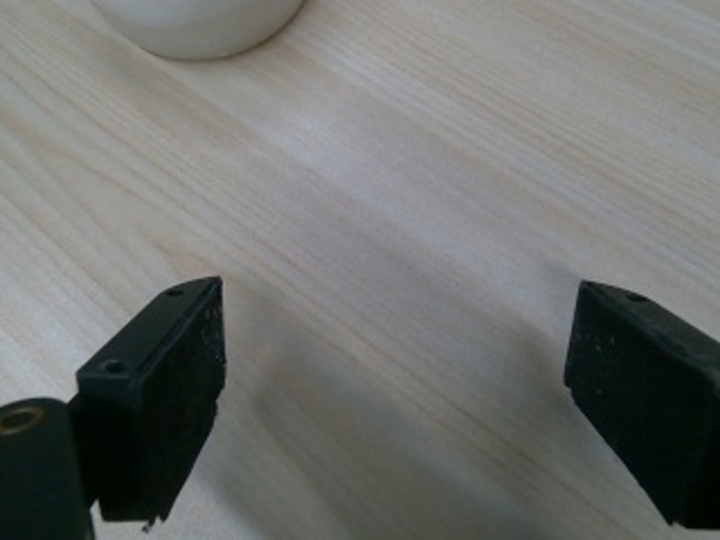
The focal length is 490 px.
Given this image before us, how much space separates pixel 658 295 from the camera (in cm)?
11.7

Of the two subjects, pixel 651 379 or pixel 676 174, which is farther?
pixel 676 174

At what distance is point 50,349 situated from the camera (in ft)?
0.387

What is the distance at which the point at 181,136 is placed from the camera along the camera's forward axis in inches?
5.22

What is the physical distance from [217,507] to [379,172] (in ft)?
0.291

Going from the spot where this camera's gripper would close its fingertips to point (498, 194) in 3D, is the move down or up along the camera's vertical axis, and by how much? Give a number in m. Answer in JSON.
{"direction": "up", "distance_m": 0.026}

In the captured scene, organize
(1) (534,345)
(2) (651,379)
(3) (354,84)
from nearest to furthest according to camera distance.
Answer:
(2) (651,379) → (1) (534,345) → (3) (354,84)

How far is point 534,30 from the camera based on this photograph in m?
0.138

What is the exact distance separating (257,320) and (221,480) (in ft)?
0.121

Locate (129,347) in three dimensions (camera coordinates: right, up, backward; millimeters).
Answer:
(-32, -11, -68)

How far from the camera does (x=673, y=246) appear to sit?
0.120 metres

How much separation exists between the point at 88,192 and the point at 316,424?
0.282 feet

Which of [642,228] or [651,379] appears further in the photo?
[642,228]

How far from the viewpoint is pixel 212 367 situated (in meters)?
0.085

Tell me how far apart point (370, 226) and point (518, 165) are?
4.2 cm

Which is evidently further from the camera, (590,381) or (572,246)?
(572,246)

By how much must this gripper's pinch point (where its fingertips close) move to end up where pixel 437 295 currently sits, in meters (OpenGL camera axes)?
(0.013, 0.000, -0.006)

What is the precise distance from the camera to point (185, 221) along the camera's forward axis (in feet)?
0.412

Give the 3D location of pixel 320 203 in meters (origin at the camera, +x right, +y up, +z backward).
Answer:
(-0.010, 0.017, -0.126)

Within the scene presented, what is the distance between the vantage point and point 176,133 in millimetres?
133

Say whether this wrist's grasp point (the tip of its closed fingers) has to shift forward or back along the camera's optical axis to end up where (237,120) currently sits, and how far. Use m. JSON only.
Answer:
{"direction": "forward", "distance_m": 0.021}

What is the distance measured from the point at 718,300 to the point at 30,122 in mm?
186

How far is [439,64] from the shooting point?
0.447 ft

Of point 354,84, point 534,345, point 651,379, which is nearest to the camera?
point 651,379

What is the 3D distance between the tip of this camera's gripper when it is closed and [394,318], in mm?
7

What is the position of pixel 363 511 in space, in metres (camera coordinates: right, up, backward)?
(0.001, -0.053, -0.106)

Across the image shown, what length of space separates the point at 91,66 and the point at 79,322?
7.6 cm
